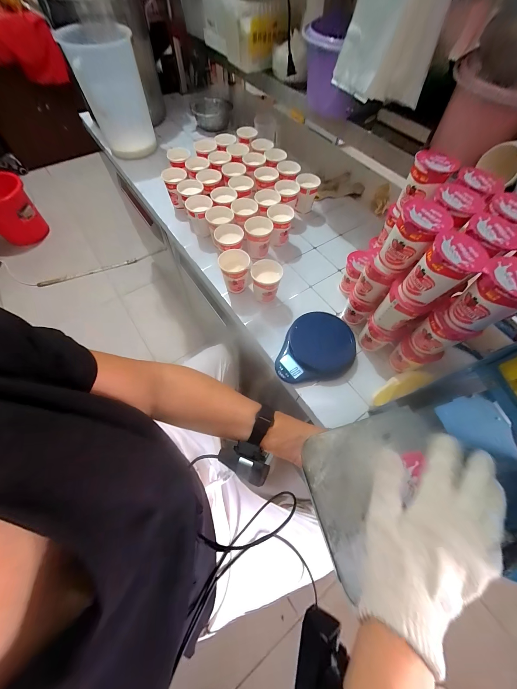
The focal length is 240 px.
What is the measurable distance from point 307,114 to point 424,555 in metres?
0.92

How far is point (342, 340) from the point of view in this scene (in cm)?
49.5

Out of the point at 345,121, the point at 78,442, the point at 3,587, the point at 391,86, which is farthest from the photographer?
the point at 345,121

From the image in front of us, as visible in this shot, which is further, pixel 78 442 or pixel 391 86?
pixel 391 86

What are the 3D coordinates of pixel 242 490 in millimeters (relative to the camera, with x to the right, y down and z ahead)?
(-35, 326, 540)

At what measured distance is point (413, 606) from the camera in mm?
185

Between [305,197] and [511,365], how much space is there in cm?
64.6

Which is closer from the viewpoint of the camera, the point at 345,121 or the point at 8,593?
the point at 8,593

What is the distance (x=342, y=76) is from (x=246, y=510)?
0.89 m

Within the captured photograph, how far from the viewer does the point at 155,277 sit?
1648 mm

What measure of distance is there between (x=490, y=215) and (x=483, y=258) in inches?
3.80

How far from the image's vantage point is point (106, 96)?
28.58 inches

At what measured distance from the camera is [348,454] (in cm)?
31.7

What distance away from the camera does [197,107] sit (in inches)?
39.32

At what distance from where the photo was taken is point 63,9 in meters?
0.71

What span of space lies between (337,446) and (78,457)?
28.0 centimetres

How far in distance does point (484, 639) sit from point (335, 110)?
188.4cm

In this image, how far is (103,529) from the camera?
18.0 cm

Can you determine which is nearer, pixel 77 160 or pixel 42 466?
pixel 42 466

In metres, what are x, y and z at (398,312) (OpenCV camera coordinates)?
(0.230, -0.053, 0.396)

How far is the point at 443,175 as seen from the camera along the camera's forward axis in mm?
389

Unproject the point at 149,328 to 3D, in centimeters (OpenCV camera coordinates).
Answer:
(-71.3, -10.3, 158.9)

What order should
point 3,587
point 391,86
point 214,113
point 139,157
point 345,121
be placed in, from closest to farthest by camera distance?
point 3,587 → point 391,86 → point 345,121 → point 139,157 → point 214,113
